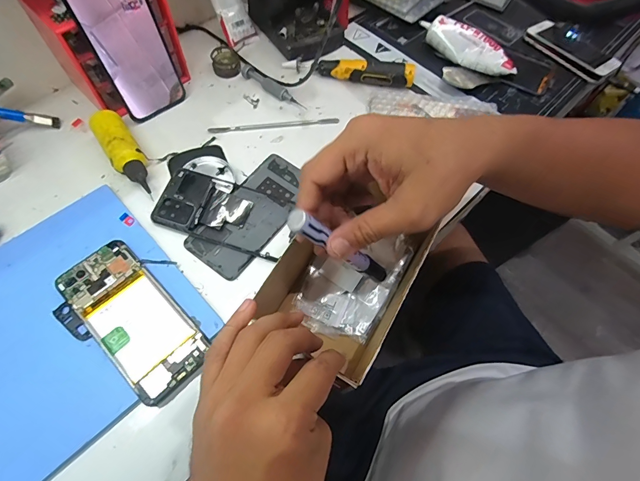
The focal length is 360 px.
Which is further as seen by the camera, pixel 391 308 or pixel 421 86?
pixel 421 86

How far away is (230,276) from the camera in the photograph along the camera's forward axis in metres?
0.367

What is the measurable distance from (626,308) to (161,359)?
144.7 cm

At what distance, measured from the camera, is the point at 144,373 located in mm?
307

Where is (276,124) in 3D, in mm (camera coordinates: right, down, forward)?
(-58, -154, 470)

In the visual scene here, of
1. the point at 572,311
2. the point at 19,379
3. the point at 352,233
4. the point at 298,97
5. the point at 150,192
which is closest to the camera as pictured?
the point at 352,233

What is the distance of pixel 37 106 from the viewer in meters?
0.466

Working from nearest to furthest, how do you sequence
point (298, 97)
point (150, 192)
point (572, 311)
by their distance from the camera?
point (150, 192), point (298, 97), point (572, 311)

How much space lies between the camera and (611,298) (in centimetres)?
119.2

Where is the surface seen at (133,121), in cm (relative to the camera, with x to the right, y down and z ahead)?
(-23.6, -15.0, 44.9)

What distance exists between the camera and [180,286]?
355 mm

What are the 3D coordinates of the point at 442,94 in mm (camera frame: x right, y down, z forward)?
(173, -206, 504)

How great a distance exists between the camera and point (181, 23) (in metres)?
0.545

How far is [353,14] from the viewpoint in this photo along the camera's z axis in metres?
0.609

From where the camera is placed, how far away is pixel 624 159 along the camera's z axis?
0.277m

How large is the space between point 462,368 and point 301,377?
35.1cm

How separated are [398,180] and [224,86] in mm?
371

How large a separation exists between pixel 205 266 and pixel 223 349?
0.171 m

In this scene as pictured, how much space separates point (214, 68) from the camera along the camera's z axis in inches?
19.75

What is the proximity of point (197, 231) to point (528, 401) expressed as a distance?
1.166 ft

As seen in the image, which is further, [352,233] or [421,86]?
[421,86]

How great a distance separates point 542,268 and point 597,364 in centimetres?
107.3
